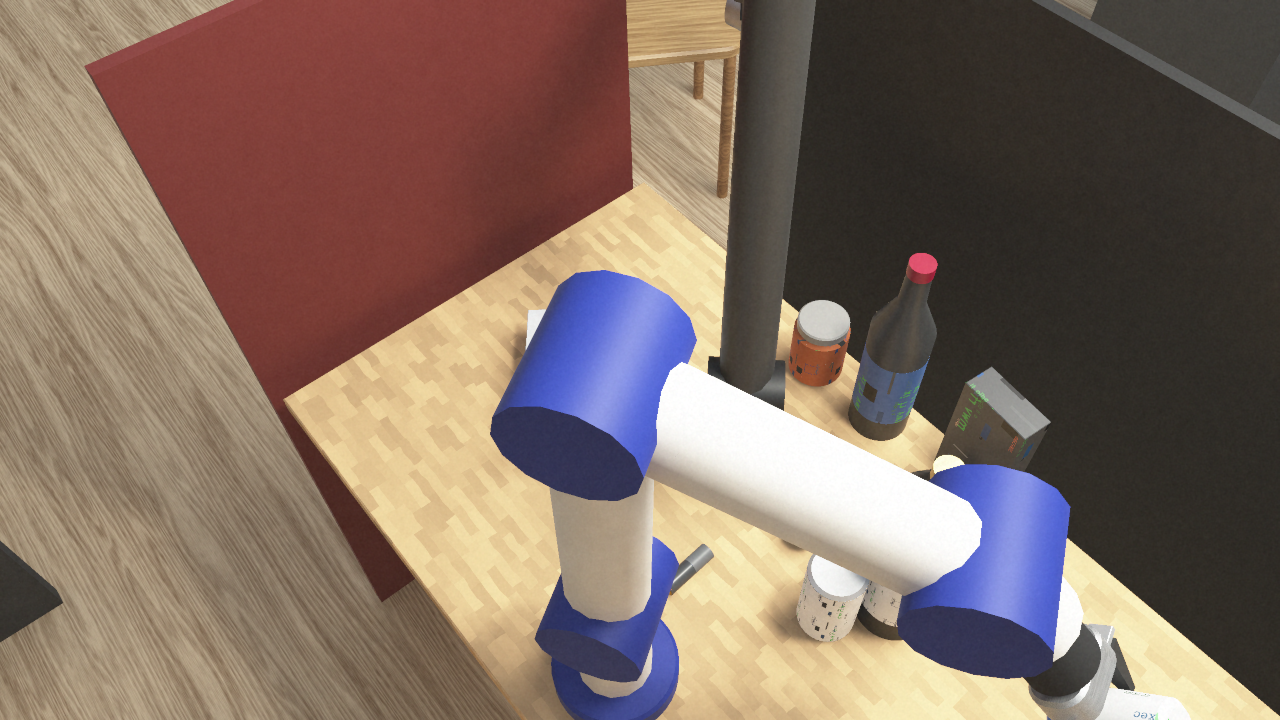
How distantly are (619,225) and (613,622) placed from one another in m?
0.764

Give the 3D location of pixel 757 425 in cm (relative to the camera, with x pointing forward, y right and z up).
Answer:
(69.7, 7.8, -4.4)

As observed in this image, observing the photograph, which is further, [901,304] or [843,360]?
[843,360]

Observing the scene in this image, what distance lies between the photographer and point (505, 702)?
1.895 meters

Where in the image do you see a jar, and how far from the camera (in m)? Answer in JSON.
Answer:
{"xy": [819, 343], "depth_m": 1.316}

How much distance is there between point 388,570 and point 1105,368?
4.210 ft

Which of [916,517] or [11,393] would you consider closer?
[916,517]

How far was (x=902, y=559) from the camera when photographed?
2.345ft

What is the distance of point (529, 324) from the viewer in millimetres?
1402

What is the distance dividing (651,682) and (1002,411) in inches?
19.16

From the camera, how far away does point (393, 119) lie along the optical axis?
1.276 meters

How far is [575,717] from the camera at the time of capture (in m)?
1.127

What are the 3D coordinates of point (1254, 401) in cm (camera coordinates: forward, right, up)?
(132.4, 77.9, -5.3)

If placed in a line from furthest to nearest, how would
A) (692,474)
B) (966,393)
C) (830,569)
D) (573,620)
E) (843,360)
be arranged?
1. (843,360)
2. (966,393)
3. (830,569)
4. (573,620)
5. (692,474)

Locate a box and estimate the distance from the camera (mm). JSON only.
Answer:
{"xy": [993, 425], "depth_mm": 1174}

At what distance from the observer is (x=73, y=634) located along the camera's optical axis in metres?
1.989

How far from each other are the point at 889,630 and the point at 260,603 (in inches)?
52.46

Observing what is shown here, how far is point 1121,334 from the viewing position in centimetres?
144.1

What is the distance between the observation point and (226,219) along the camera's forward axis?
1.207 m
